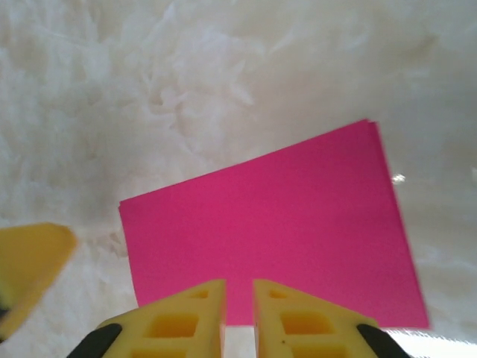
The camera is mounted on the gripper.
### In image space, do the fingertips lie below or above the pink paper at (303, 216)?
below

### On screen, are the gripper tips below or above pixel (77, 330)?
above

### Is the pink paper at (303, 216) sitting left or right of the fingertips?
right

